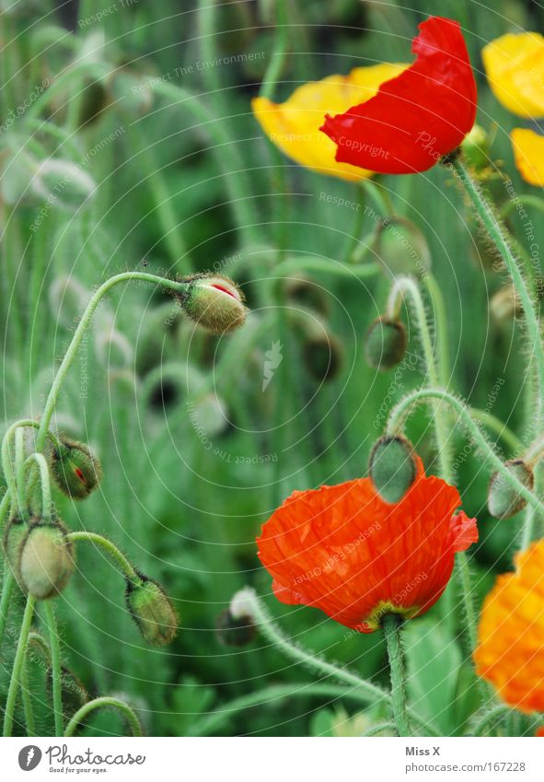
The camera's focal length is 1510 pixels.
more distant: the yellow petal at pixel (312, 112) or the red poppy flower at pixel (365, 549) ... the yellow petal
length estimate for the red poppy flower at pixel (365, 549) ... 0.063 m
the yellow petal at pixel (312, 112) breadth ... 0.054 m
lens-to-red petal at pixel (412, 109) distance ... 0.448 m
